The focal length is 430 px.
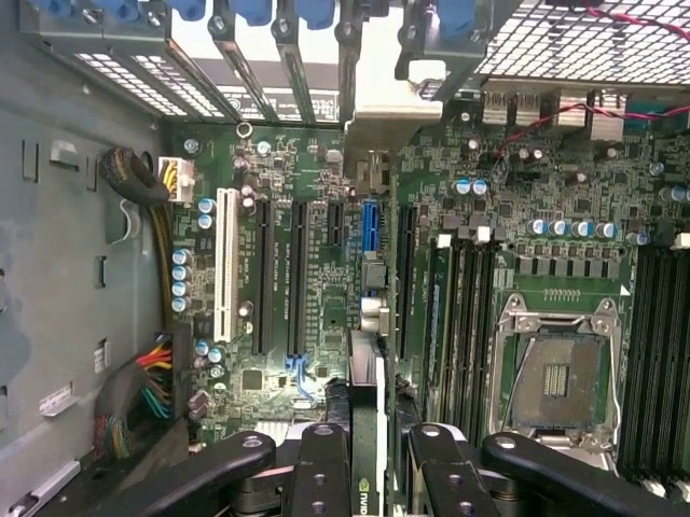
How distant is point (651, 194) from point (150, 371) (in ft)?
0.97

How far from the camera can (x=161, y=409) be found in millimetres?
224

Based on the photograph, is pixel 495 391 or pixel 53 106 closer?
pixel 53 106

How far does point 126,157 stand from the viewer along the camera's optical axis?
185mm

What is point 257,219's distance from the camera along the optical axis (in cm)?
24.0

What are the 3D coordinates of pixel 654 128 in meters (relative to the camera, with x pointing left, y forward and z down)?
(-0.179, 0.242, -0.078)

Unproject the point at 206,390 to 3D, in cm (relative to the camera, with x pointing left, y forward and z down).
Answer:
(8.2, 25.3, 7.6)

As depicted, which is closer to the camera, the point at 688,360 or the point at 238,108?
the point at 238,108

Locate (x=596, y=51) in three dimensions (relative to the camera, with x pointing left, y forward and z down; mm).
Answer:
(-104, 172, -87)

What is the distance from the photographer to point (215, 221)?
24.3cm

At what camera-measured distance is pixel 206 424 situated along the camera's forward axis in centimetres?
25.5

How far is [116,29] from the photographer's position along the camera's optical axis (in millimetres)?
133

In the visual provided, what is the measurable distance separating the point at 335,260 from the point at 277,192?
52 mm

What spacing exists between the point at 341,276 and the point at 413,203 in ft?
0.20

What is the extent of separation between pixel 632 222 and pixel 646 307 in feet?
0.17

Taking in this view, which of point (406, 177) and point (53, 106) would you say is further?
point (406, 177)

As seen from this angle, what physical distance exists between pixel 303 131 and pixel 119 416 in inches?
6.75

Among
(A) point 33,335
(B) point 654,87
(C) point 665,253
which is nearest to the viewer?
(A) point 33,335

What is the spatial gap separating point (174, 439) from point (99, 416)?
0.142ft

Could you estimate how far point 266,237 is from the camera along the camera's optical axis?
23.9cm

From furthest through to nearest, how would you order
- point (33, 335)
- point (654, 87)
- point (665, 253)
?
point (665, 253)
point (654, 87)
point (33, 335)

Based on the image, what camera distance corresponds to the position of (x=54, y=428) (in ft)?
0.53

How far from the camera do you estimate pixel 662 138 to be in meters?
0.24
